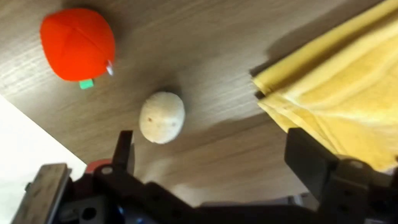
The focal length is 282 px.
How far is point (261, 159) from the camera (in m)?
0.321
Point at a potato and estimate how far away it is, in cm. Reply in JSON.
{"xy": [162, 117], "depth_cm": 25.1}
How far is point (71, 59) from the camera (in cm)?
18.7
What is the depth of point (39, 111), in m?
0.286
